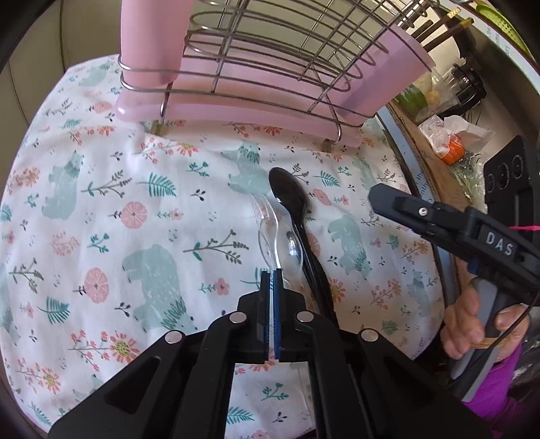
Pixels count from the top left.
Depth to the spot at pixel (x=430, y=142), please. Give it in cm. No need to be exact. 37
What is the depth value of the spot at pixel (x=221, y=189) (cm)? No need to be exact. 16
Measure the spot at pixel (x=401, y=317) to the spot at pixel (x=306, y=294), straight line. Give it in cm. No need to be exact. 13
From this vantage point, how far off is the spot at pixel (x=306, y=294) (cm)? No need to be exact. 15
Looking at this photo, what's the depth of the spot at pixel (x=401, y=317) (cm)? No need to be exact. 18
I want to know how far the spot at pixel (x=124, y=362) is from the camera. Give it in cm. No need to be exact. 8
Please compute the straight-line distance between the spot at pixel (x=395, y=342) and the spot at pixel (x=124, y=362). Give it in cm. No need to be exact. 24
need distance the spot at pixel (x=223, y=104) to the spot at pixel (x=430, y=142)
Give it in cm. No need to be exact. 50
